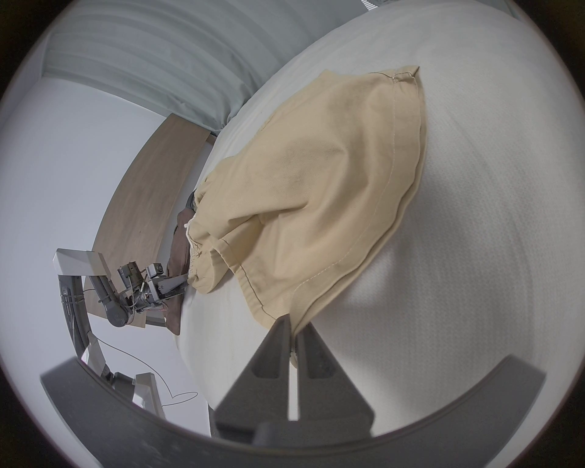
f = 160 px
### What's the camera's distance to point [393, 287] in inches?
Roughly 3.2 inches from the viewpoint.

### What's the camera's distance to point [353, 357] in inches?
Roughly 3.2 inches from the viewpoint.

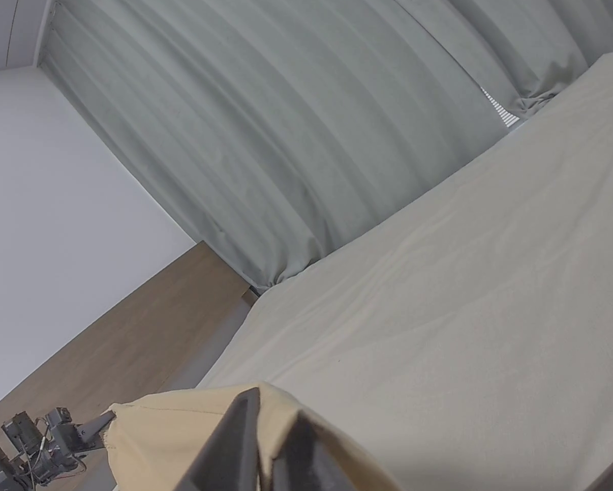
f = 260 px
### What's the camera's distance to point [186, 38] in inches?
Roughly 36.3 inches from the viewpoint.

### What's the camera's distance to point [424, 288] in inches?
Roughly 20.6 inches from the viewpoint.

